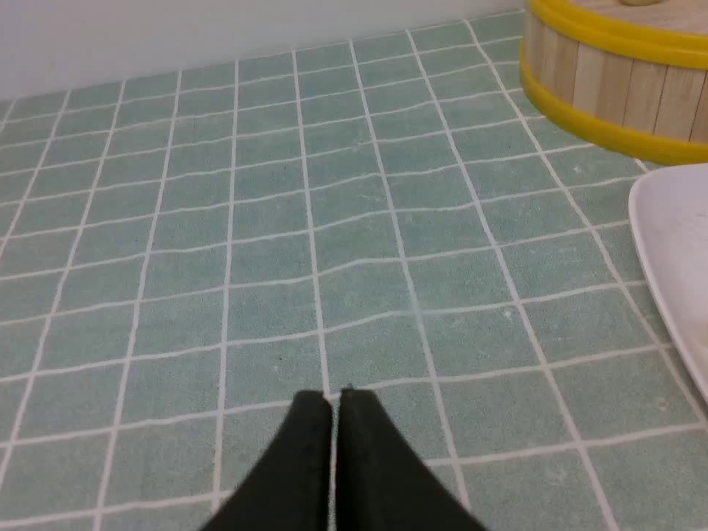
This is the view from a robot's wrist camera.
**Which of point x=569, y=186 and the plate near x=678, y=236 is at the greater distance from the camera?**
point x=569, y=186

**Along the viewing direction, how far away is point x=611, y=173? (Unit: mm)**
380

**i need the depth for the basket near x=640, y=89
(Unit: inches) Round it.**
14

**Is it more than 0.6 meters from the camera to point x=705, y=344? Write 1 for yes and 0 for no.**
0

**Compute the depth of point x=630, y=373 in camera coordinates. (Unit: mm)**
278

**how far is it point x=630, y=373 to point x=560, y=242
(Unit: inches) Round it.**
3

